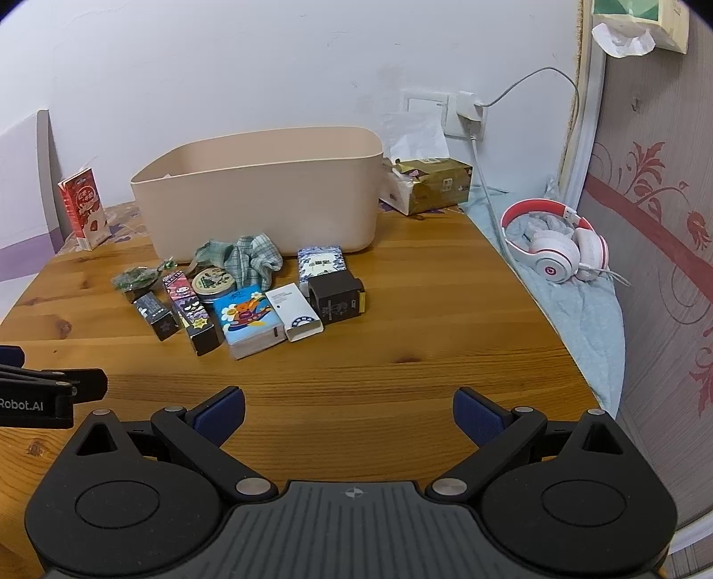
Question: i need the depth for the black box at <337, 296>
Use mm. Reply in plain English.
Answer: It's roughly 281 millimeters from the lens.

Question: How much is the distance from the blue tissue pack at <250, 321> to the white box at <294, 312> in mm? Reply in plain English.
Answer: About 40 millimeters.

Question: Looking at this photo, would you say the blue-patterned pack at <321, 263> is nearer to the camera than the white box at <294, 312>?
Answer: No

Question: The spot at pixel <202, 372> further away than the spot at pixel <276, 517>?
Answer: Yes

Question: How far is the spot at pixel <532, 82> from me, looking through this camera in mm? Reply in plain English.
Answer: 496 millimeters from the camera.

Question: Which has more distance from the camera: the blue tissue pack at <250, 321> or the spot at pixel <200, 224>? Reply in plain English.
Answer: The farther one is the spot at pixel <200, 224>.

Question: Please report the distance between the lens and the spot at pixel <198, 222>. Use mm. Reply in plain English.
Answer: Maybe 322 millimeters.

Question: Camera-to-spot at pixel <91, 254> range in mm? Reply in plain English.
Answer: I'd estimate 413 millimeters.

